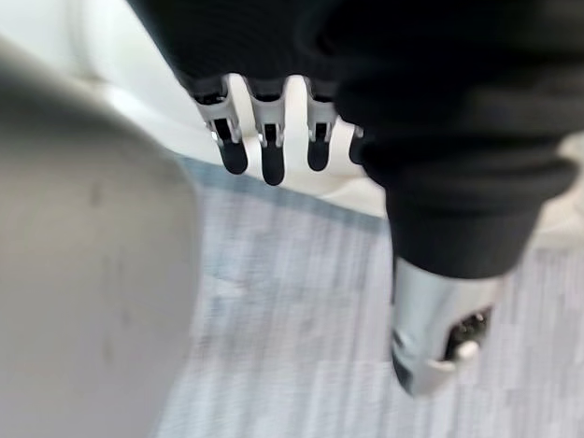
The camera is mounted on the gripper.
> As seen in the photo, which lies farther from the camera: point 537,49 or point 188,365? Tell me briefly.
point 188,365
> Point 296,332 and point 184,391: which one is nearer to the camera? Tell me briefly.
Point 184,391, it seems.
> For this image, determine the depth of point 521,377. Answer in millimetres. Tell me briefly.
Estimated at 1032 millimetres.
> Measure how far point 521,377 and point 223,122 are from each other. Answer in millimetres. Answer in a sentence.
I'd say 1433 millimetres.
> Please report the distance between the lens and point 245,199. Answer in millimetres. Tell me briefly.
About 630 millimetres.
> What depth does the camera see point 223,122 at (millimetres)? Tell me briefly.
141 millimetres from the camera.
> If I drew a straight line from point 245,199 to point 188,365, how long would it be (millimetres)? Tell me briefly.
Approximately 350 millimetres.
